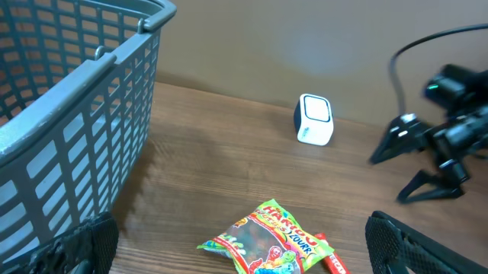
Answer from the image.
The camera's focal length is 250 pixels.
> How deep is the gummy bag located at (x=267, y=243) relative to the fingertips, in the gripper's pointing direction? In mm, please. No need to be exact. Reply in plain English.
About 185mm along the axis.
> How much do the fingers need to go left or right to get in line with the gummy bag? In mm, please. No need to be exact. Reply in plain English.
Roughly 34mm to the right.
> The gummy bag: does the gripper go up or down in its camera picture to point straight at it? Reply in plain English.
Needs to go down.
